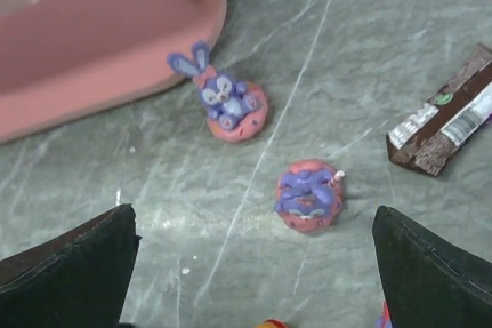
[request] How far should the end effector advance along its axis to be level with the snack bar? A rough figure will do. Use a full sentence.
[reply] Moving straight along its axis, the tool tip reaches the level of the snack bar after 18cm.
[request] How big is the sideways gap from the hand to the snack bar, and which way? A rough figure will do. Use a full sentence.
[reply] To be in line with the snack bar, the fingertips should slide 16cm to the right.
